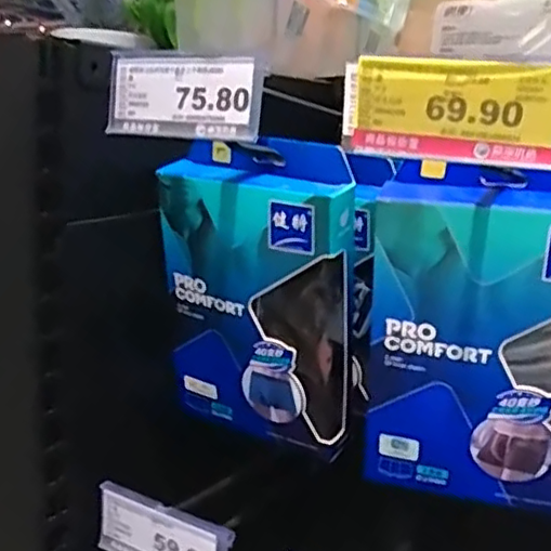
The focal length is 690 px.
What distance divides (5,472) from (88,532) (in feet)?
0.23

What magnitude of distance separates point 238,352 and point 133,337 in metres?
0.07

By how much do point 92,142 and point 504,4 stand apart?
1.526 ft

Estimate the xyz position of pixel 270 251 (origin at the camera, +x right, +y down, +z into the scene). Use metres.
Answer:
(-0.003, -0.015, 0.433)

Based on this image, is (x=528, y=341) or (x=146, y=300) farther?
(x=146, y=300)

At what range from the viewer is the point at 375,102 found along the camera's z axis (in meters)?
0.32

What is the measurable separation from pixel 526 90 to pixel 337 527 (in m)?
0.50

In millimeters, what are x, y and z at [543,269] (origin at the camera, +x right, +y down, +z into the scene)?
(142, -3, 364)

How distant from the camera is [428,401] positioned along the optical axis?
415mm

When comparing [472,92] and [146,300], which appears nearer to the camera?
[472,92]

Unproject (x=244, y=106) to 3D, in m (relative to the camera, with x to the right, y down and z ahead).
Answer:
(-0.016, -0.086, 0.351)

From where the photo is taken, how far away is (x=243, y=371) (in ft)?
1.57

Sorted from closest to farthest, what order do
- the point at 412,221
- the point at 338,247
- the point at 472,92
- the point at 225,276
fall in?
1. the point at 472,92
2. the point at 412,221
3. the point at 338,247
4. the point at 225,276

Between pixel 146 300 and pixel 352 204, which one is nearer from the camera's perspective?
pixel 352 204

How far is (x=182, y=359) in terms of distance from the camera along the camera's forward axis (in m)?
0.51

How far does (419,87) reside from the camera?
0.31 meters

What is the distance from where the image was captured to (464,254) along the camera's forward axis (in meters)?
0.37

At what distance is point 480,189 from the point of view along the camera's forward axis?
1.257 ft

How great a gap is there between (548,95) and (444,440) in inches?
8.76

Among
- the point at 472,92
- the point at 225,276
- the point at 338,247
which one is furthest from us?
the point at 225,276

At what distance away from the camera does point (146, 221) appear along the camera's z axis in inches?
18.22

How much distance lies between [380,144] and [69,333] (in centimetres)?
23.5

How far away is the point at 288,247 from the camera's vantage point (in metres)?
0.42
